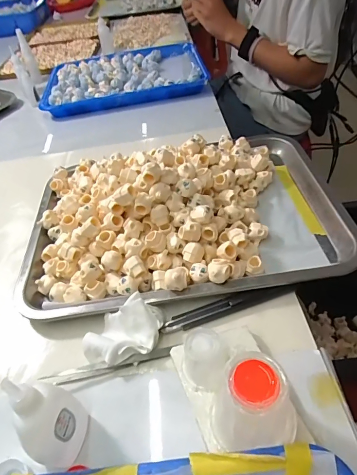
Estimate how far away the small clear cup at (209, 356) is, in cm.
27.0
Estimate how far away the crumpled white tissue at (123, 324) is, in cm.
30.6
